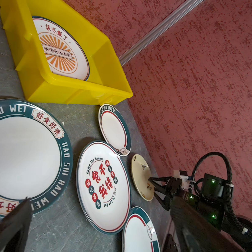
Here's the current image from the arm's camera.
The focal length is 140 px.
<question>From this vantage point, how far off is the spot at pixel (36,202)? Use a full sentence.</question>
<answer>As far as I can tell, the spot at pixel (36,202) is 0.201 m from the camera.</answer>
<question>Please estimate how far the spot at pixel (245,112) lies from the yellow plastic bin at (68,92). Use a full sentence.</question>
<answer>The spot at pixel (245,112) and the yellow plastic bin at (68,92) sit about 0.678 m from each other.</answer>
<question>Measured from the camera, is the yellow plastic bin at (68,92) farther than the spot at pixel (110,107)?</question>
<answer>No</answer>
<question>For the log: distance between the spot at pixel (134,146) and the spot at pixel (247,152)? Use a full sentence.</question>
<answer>The distance from the spot at pixel (134,146) to the spot at pixel (247,152) is 0.438 m.</answer>
